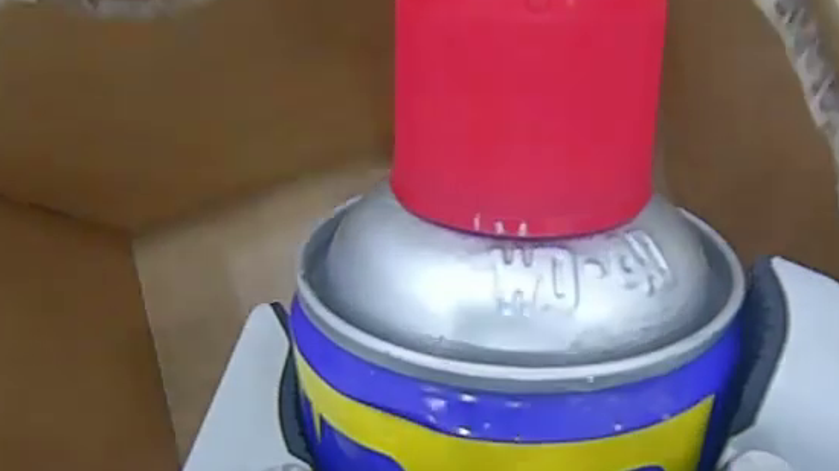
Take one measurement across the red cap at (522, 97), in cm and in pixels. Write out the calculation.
Actual span ≈ 3.1 cm
Endpoints: (393, 93), (658, 103)
Apparent span = √((658 − 393)² + (103 − 93)²) = 265 px
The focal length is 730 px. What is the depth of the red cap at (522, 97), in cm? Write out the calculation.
Distance = focal length × actual span / apparent span = 730 × 3.1 / 265 = 8.5 cm
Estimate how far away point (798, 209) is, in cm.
14.2
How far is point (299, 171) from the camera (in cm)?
29.2
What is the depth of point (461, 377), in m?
0.081
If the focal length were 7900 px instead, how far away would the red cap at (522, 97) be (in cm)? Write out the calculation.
Distance = focal length × actual span / apparent span = 7900 × 3.1 / 265 = 92.4 cm
